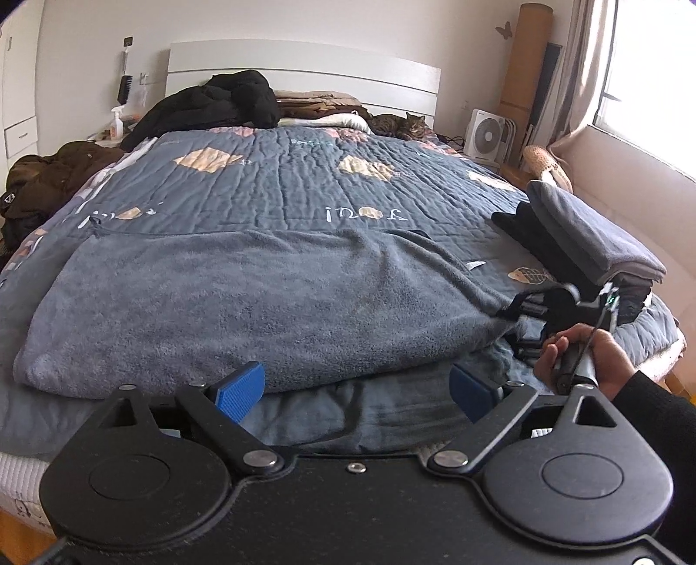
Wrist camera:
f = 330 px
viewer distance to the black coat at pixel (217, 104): 49.9 in
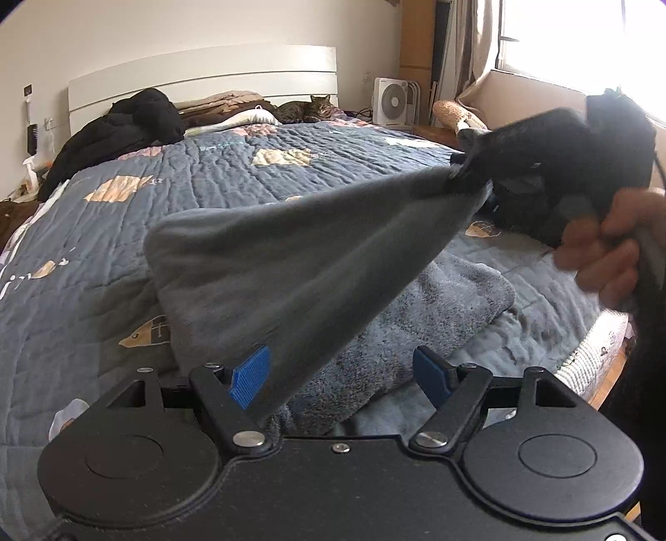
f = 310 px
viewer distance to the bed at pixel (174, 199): 24.6 in
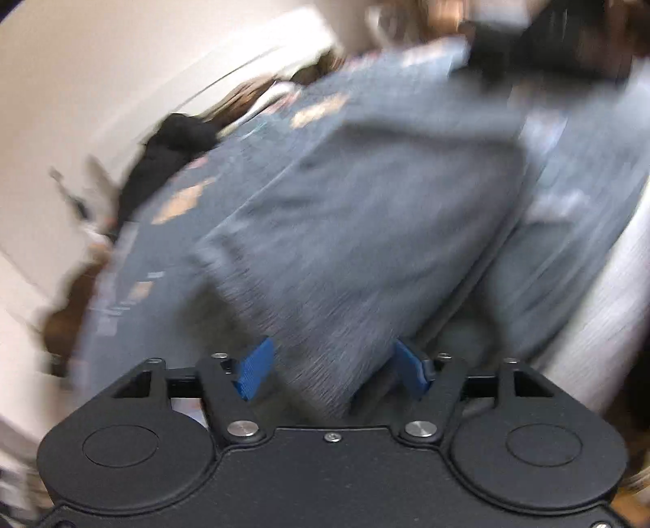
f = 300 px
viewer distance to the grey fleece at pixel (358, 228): 9.9 in
